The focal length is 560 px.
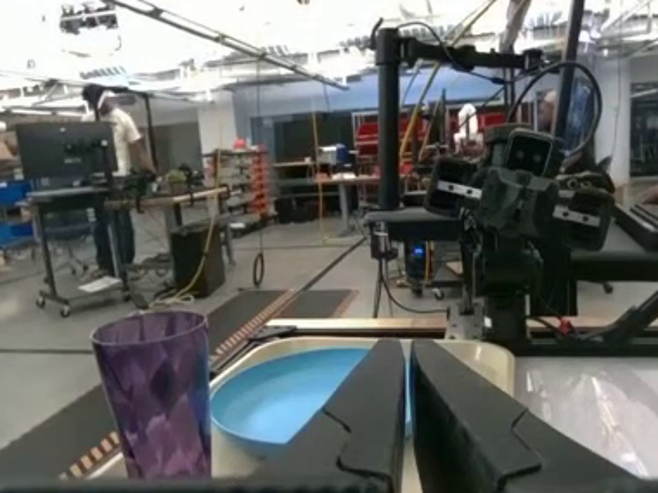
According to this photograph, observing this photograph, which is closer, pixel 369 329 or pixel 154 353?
pixel 154 353

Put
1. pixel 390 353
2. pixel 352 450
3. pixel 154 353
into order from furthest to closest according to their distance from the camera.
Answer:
pixel 154 353, pixel 390 353, pixel 352 450

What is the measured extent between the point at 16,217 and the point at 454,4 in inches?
164.85

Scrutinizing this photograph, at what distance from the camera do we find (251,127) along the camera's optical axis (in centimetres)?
547.7

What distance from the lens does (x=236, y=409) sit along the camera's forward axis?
57.9cm

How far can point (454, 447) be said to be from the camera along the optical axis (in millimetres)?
71

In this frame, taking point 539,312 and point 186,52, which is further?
point 186,52

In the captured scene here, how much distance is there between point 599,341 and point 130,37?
215.30 inches

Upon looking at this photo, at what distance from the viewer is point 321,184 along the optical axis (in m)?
5.315

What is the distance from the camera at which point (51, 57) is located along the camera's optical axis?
5.230 metres

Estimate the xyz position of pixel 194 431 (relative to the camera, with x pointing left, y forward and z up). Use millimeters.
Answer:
(104, 436, -145)

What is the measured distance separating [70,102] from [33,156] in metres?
1.492

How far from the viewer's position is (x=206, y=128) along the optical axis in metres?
5.431

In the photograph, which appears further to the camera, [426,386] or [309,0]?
[309,0]

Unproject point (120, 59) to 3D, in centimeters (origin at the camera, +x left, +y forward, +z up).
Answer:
(192.7, 532.2, 172.8)

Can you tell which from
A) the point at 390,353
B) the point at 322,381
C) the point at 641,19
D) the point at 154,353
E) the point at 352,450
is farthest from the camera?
the point at 641,19

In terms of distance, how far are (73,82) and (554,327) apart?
5514 mm

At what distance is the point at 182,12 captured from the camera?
512.9 centimetres

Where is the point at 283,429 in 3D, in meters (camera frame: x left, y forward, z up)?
(0.043, 0.529, -0.175)

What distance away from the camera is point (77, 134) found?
4302 mm

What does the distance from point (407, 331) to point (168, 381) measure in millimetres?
381

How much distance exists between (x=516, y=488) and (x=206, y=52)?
5717 millimetres

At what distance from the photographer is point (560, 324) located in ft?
2.329
